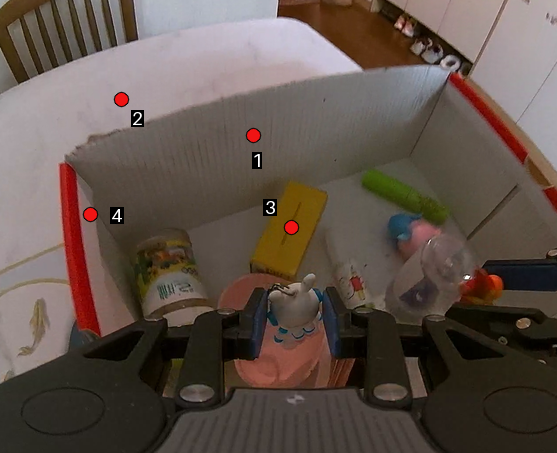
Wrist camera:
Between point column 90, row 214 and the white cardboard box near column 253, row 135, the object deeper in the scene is the white cardboard box near column 253, row 135.
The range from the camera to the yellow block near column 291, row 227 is two hundred twenty-three millimetres.
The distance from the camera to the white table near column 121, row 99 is three hundred twenty-six millimetres.
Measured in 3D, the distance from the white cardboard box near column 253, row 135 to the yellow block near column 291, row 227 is sixty-six millimetres.
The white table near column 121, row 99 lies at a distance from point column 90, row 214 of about two hundred thirty-six millimetres.
